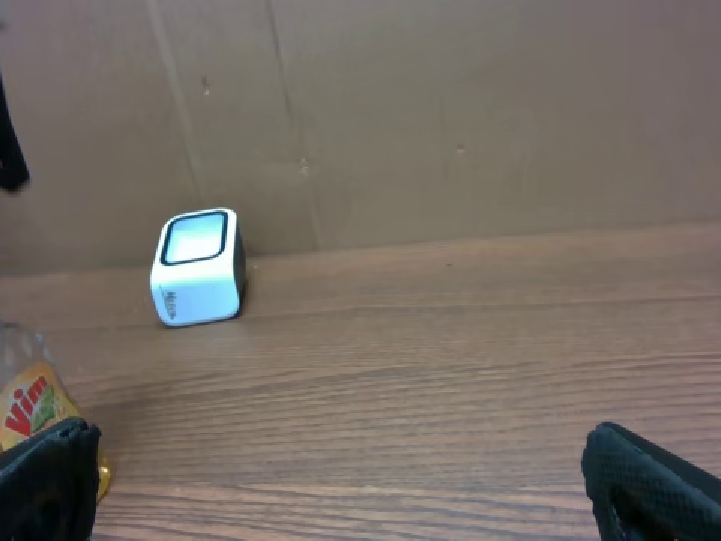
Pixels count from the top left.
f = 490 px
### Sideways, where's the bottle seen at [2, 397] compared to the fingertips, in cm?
Left 19.6 centimeters

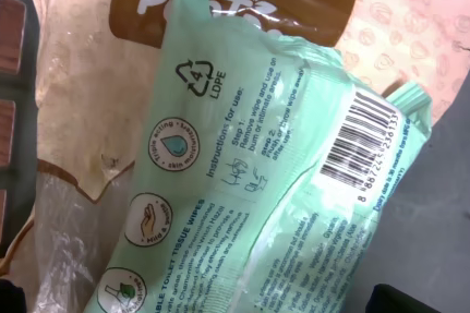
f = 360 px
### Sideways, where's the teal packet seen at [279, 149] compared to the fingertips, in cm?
Right 2.3 centimeters

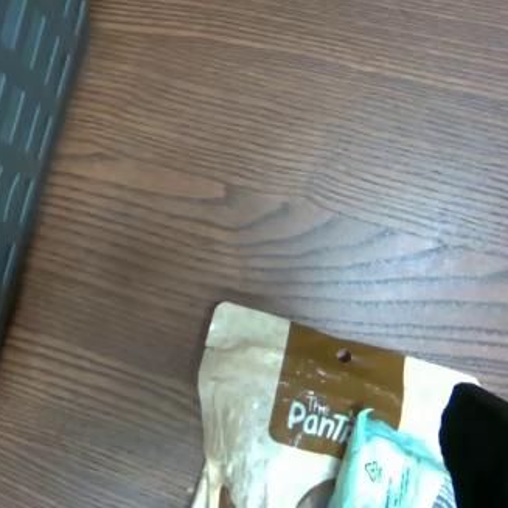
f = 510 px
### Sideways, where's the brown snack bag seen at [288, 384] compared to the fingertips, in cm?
Right 5.2 centimeters

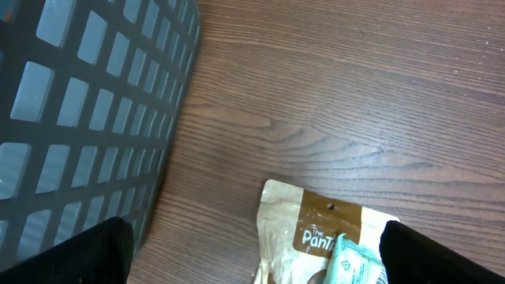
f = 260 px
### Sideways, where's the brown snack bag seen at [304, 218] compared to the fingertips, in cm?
Right 5.4 centimeters

